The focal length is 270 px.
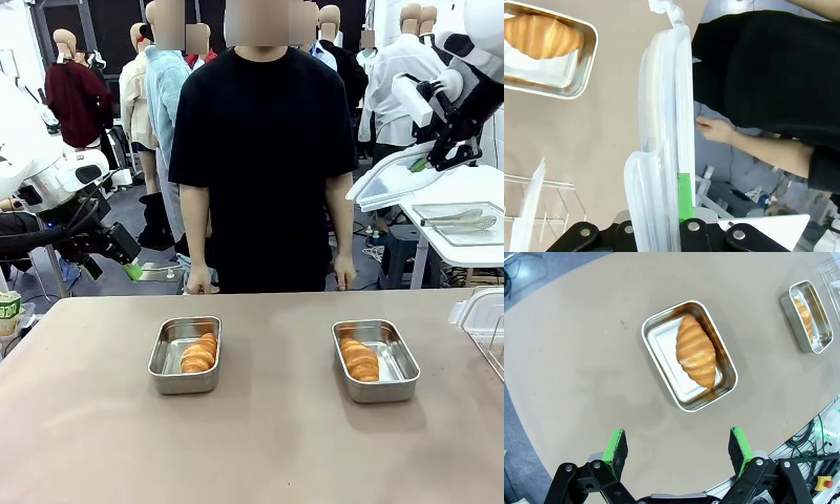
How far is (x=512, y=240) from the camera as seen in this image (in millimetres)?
306

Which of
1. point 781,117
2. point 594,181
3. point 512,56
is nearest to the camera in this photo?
point 512,56

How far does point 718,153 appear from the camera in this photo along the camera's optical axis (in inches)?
84.80

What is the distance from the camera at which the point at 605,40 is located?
48.0cm

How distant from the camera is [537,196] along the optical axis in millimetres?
363

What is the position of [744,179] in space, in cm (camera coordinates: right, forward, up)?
(69.0, 252.1, -50.4)

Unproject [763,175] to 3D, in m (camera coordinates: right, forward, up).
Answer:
(0.958, 2.742, -0.507)

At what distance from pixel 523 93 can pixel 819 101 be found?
1.879ft

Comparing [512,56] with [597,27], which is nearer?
[512,56]

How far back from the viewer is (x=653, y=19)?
522 millimetres

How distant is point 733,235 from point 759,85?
60.0cm

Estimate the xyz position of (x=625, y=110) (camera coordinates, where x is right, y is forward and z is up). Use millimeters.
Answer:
(-94, 548, 31)

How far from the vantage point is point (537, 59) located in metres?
0.39

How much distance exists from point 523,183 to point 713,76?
60.4 centimetres

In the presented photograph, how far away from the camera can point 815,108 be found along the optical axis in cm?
53.5

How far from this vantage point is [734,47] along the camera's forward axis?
72.7 centimetres

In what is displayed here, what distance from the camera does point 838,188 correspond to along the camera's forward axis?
54.8 centimetres

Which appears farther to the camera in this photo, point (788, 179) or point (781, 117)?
point (788, 179)

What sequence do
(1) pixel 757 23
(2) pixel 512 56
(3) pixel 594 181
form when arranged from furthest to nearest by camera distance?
(1) pixel 757 23 → (3) pixel 594 181 → (2) pixel 512 56

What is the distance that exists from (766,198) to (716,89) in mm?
2406

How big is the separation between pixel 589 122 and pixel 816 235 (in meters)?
3.25

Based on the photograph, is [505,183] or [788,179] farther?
[788,179]

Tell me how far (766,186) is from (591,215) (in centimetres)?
260.9
